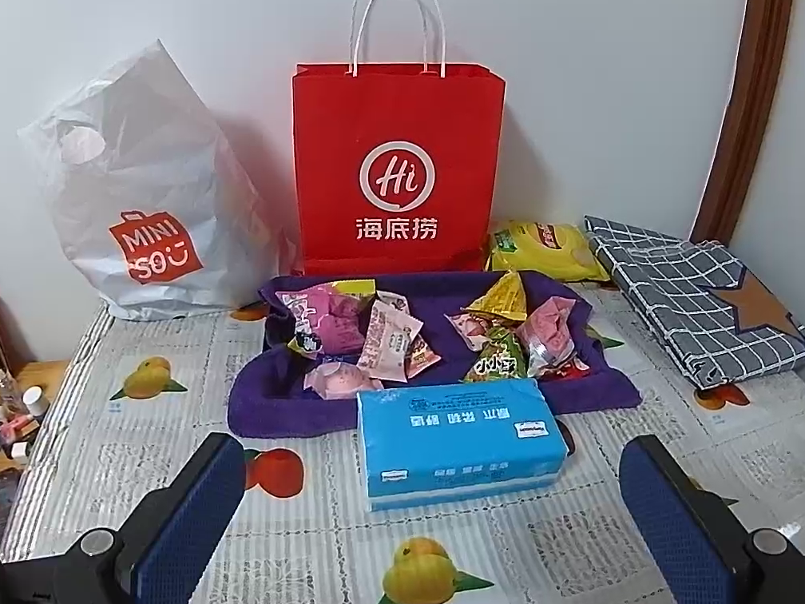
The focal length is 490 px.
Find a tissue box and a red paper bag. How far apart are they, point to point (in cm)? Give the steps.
Tissue box: pixel (452, 442), depth ~ 35.4 cm
Red paper bag: pixel (394, 146), depth ~ 51.6 cm
Offset in the image plane ~ 27.8 cm
Depth offset = 51.6 - 35.4 = 16.2 cm
Straight-line distance = sqrt(offset in the image plane**2 + depth offset**2) = sqrt(27.8**2 + 16.2**2) = 32.2 cm
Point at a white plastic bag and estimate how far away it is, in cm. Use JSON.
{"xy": [155, 208], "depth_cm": 44.0}
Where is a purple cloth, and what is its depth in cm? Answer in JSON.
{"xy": [271, 403], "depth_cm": 39.9}
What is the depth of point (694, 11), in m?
0.565
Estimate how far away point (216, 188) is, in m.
0.466
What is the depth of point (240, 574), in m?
0.298
